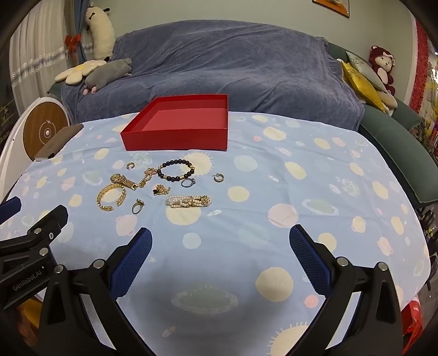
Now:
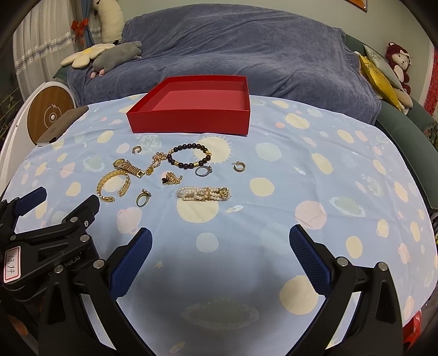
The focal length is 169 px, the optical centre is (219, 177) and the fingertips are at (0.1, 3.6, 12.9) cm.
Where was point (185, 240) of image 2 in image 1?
[173, 239]
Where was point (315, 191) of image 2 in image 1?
[288, 195]
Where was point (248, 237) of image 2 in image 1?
[227, 235]
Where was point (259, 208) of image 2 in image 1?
[235, 211]
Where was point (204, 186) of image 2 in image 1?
[188, 195]
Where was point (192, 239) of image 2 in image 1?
[179, 238]
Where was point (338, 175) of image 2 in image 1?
[312, 179]
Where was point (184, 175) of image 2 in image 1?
[171, 187]
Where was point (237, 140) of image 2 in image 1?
[218, 154]
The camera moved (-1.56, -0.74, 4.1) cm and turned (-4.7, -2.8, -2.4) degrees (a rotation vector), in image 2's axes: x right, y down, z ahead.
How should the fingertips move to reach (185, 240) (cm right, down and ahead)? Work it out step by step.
Match in image 1: (173, 239)
Lens distortion: too large to triangulate
Depth by eye ≈ 17.6 cm
Right of the camera ≈ -3.8 cm
Down from the camera ≈ 7.0 cm
From the fingertips = (right, down, depth) - fingertips = (-3.8, 7.0, 17.6) - (0.1, 3.6, 12.9) = (-3.9, 3.4, 4.7) cm
Between the fingers? no
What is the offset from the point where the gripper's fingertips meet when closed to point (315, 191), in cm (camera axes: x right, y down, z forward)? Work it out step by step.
Match in image 1: (288, 195)
Lens distortion: too large to triangulate
Depth by eye ≈ 22.1 cm
Right of the camera ≈ 14.3 cm
Down from the camera ≈ 2.0 cm
From the fingertips = (right, down, depth) - fingertips = (14.3, 2.0, 22.1) - (0.1, 3.6, 12.9) = (14.2, -1.6, 9.2) cm
Between the fingers? no
